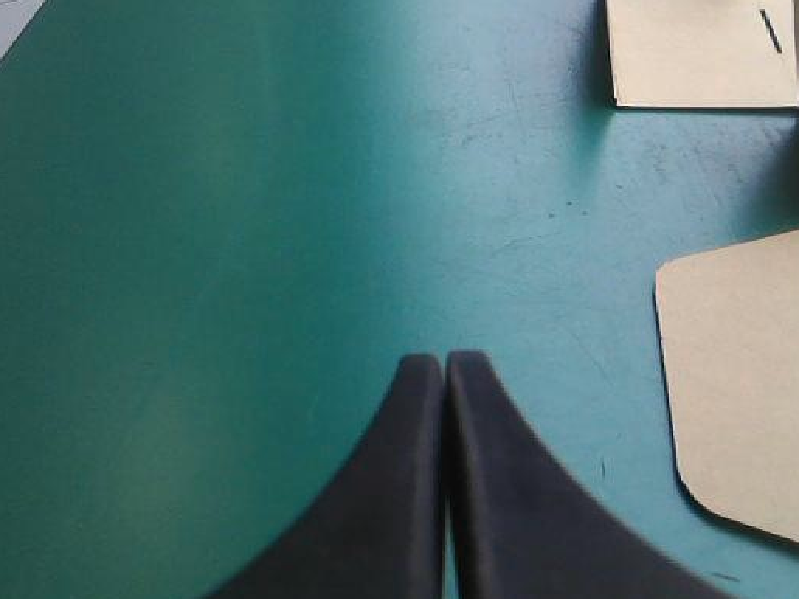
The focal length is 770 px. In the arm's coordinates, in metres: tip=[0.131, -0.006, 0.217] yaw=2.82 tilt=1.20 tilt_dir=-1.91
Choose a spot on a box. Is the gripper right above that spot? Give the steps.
Box: at (792, 402)
Going straight down, the gripper lands: below the picture
Gap right in the picture ≈ 0.139 m
Gap up in the picture ≈ 0.100 m
Picture right, in the arm's axes = (cos(yaw), sin(yaw)) = (cos(2.82), sin(2.82)) = (-0.949, 0.316)
Picture up, in the arm's axes = (-sin(yaw), cos(yaw)) = (-0.316, -0.949)
Move = gap right × picture right + gap up × picture up = 0.139 × (-0.949, 0.316) + 0.100 × (-0.316, -0.949) = (-0.164, -0.051) m
Target = tip + move = (0.131, -0.006) + (-0.164, -0.051) = (-0.033, -0.057) m
Length of the move = √((-0.164)² + (-0.051)²) = 0.172 m
Lined up (within 0.02 m)? 0.172 ≥ 0.02, so no
